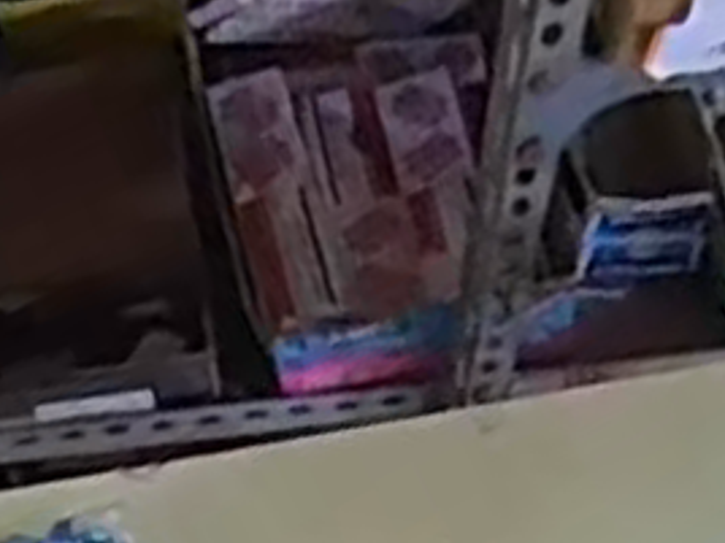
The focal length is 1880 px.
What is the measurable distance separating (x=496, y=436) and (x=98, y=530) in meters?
0.163

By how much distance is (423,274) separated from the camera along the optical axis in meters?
1.009

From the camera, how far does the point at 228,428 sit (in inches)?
40.06

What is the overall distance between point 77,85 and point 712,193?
372 mm

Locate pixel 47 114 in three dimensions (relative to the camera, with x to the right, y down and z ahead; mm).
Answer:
(-188, -94, 1108)

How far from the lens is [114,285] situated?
43.85 inches

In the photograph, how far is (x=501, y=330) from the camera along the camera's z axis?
98.6 cm

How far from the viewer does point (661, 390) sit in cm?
76.5

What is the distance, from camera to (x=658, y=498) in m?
0.745

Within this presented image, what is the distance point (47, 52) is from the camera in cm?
109.9

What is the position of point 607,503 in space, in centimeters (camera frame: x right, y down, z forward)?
(9.4, 9.0, 74.3)

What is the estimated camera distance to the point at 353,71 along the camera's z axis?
109.5cm

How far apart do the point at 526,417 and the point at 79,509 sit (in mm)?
182

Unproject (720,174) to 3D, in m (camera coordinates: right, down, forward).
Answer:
(0.186, -0.051, 1.003)

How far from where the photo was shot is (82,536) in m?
0.707

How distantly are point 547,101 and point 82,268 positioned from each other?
0.417 metres
